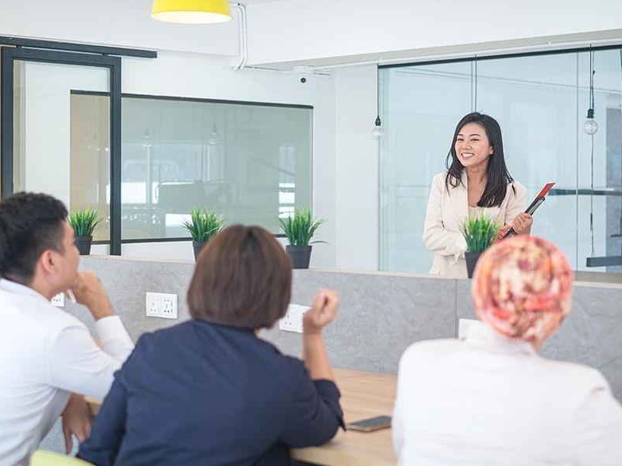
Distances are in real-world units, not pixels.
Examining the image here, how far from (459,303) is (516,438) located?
4.56 ft

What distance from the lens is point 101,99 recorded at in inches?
286

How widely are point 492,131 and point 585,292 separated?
1.27m

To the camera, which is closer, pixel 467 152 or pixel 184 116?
pixel 467 152

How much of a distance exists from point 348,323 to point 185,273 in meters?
0.77

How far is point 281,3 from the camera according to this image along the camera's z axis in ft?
24.5

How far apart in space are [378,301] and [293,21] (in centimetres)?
461

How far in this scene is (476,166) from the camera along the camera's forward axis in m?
3.88

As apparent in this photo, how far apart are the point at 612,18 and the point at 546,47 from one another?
96 cm

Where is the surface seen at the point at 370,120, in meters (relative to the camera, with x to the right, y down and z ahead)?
(0.50, -0.94, 8.28)

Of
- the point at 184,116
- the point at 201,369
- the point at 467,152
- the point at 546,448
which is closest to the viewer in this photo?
the point at 546,448

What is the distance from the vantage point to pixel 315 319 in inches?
92.2

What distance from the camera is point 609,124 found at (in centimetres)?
678

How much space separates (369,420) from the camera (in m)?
2.52

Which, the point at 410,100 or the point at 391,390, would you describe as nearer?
the point at 391,390

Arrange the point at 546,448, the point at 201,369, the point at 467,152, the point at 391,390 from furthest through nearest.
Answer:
the point at 467,152
the point at 391,390
the point at 201,369
the point at 546,448

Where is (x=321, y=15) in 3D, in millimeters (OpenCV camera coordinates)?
(74, -1577, 7251)

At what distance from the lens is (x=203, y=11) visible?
157 inches

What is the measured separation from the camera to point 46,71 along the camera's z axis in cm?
697

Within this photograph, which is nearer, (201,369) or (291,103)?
(201,369)

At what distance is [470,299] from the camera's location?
298 cm

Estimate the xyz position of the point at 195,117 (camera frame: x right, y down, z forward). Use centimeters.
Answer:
(-92, -91, 793)

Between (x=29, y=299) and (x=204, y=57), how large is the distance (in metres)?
5.59
